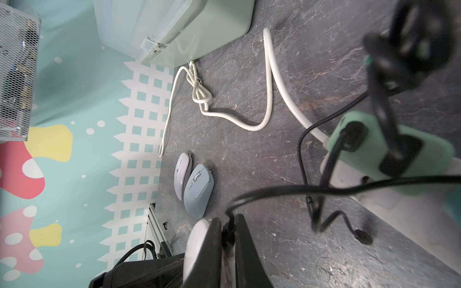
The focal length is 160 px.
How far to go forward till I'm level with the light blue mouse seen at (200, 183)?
roughly 17.6 cm
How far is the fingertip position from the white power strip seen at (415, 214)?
roughly 11.3 cm
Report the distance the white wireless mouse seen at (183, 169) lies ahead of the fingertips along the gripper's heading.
roughly 25.5 cm
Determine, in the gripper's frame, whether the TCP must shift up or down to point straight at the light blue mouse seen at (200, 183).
down
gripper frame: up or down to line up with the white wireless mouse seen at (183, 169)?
down
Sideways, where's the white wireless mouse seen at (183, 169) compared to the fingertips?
left by 10.7 cm
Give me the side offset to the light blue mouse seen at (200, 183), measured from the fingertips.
left by 5.1 cm
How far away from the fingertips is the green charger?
roughly 8.0 cm
